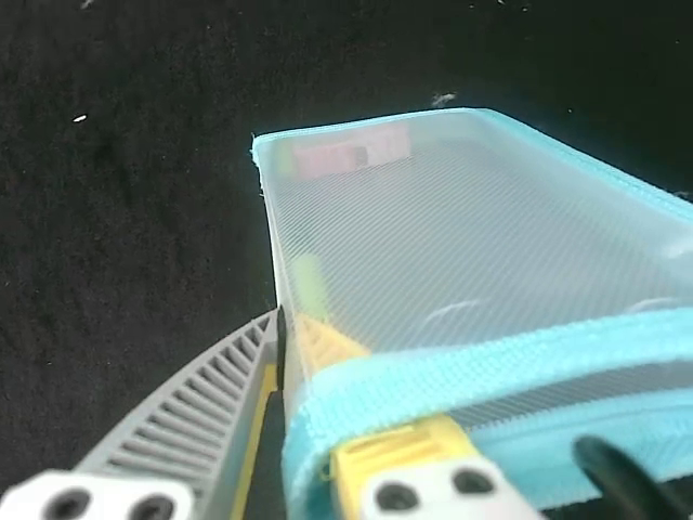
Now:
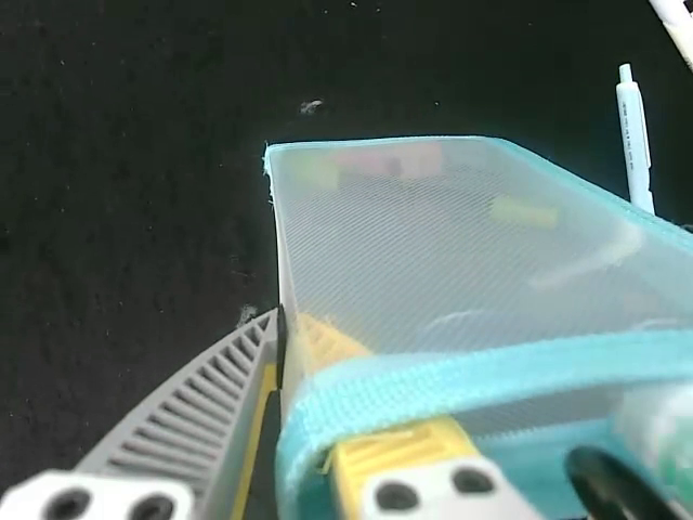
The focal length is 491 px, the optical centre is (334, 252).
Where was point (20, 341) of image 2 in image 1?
[126, 289]
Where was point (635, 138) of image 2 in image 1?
out of view
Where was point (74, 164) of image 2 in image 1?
[202, 124]
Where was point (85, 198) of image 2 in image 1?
[208, 159]
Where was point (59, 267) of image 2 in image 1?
[174, 222]
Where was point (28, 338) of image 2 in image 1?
[135, 287]
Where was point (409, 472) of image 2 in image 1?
on the gripper
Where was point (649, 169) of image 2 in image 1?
out of view
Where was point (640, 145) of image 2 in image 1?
out of view
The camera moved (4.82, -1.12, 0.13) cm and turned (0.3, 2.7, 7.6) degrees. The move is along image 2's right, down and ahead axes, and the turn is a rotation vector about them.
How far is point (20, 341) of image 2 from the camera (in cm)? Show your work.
Match in image 1: (126, 289)
Lens distortion: small
With the camera's turn undone = (126, 289) rotated by (-0.3, -2.7, -7.6) degrees = (105, 322)
Parallax in x = 105 - 20 = 85 px
Pixels from centre = 105 - 334 = -229 px
Depth = (focal length * move right - pixels from centre * move ahead) / parallax = (491 * 4.82 - (-229) * 0.13) / 85 = (2366.62 - (-29.77)) / 85 = 2396.39 / 85 = 28.2 cm
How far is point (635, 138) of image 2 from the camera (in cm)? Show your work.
Match in image 1: out of view, so can't triangulate
Depth: about 28.6 cm
